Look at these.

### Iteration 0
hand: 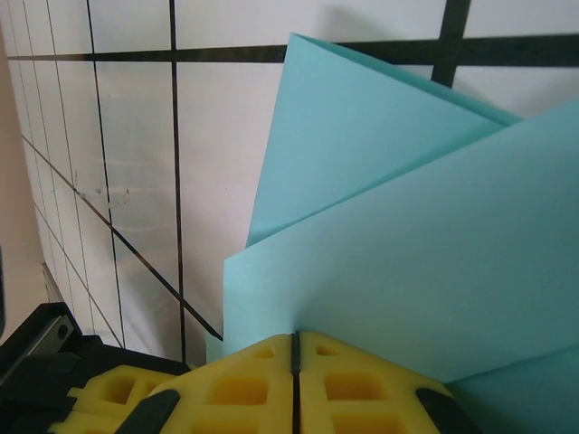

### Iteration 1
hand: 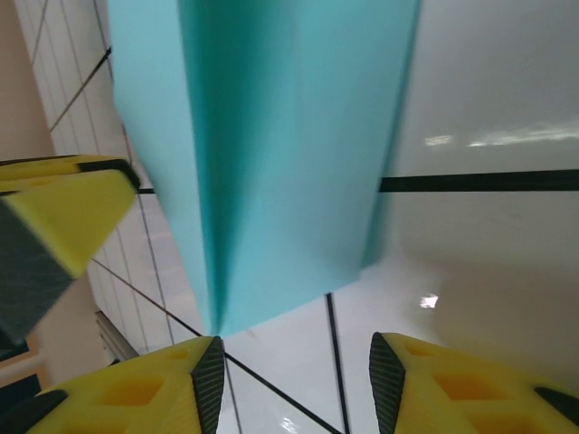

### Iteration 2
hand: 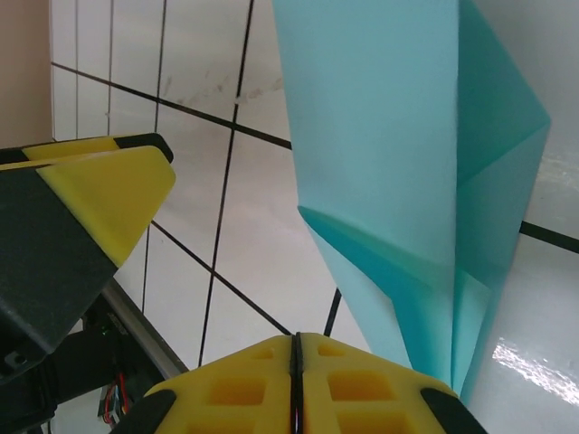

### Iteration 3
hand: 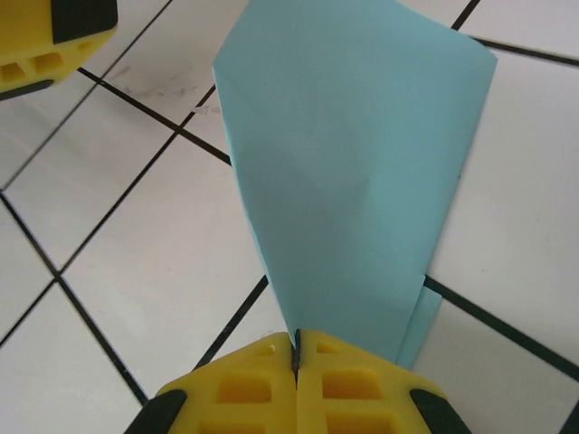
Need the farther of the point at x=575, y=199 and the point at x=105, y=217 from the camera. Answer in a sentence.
Depth comparison of the point at x=575, y=199 and the point at x=105, y=217: the farther is the point at x=105, y=217.

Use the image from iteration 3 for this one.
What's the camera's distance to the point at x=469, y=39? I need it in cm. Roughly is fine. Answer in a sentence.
The camera sees the point at x=469, y=39 at a depth of 15 cm.

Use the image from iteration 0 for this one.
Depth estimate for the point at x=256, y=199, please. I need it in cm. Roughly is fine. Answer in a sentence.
From where the picture was taken, the point at x=256, y=199 is about 10 cm away.

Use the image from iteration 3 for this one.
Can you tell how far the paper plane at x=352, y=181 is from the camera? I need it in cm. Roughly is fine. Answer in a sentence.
Seen from the camera, the paper plane at x=352, y=181 lies at a depth of 14 cm.

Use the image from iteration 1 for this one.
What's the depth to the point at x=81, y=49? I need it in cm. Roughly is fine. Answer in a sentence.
Looking through the camera, the point at x=81, y=49 is about 31 cm away.

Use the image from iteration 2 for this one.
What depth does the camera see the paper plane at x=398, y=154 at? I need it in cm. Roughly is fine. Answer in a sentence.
Seen from the camera, the paper plane at x=398, y=154 lies at a depth of 13 cm.

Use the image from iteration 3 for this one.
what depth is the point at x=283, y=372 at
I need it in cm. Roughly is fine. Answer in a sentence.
The range from the camera to the point at x=283, y=372 is 7 cm.

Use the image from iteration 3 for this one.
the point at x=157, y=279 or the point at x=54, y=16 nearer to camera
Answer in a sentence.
Out of the point at x=157, y=279 and the point at x=54, y=16, closest to the camera is the point at x=54, y=16.

